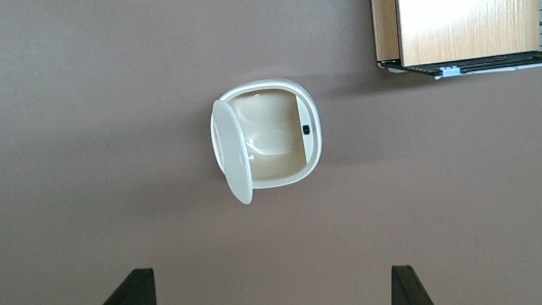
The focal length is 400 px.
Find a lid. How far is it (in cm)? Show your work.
Pixel: (230, 138)
Edge pixels: (220, 101), (243, 203)
Span in pixels = sqrt((243 - 220)^2 + (203 - 101)^2) = 105 px
Actual span ≈ 12.4 cm
Depth = focal length * actual span / span in pixels = 400 * 12.4 / 105 = 47.2 cm
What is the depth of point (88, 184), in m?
0.638
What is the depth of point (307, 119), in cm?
48.5
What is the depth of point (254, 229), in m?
0.655
